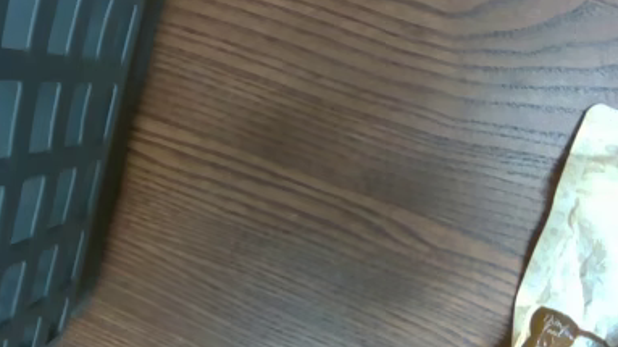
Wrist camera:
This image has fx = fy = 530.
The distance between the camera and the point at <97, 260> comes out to 30.7 cm.
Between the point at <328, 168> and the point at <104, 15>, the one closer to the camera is the point at <104, 15>.
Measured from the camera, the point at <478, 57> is 25.2 cm away.
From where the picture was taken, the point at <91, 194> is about 25.4 cm away.
